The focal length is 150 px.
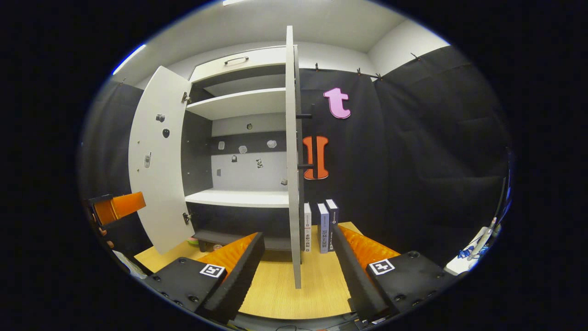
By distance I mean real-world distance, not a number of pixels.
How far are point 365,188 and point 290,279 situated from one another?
0.750 m

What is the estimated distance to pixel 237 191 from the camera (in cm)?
64.9

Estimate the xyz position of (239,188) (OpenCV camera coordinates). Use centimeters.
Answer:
(-29.0, 11.6, 72.3)

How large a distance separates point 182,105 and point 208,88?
0.198 m

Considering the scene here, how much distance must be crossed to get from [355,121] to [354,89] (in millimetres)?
316

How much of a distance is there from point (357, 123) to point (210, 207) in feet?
3.515

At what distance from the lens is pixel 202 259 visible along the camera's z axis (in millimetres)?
74

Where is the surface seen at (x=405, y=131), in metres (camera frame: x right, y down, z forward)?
(0.721, -0.277, 0.734)

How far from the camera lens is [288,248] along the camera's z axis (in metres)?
0.465

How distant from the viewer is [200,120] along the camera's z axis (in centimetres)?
60.3

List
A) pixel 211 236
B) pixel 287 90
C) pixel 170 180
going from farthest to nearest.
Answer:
pixel 211 236, pixel 170 180, pixel 287 90

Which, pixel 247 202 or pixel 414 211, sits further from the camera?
pixel 414 211

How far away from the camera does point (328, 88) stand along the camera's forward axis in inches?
34.87

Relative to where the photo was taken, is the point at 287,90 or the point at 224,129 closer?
the point at 287,90

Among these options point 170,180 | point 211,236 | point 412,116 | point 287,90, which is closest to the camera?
point 287,90

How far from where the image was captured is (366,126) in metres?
0.871

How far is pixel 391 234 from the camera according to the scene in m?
0.810

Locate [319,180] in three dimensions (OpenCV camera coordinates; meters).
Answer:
(0.144, 0.077, 0.867)

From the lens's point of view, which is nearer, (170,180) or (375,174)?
(170,180)

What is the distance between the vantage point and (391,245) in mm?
781

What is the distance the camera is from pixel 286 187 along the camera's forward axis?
0.724 meters

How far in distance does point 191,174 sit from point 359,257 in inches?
28.06

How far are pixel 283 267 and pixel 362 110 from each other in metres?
1.129
